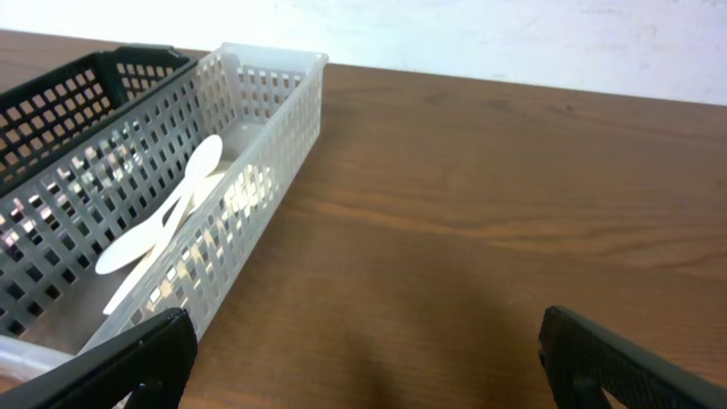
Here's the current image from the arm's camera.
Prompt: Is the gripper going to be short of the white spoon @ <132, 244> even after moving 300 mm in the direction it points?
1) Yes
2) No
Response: 2

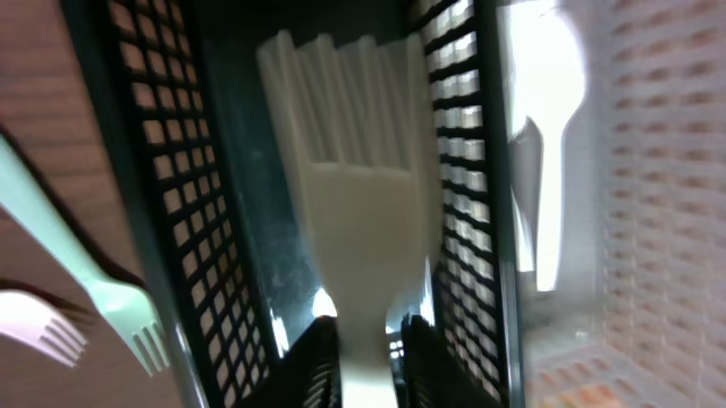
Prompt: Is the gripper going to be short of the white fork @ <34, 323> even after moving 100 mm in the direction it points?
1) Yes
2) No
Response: 2

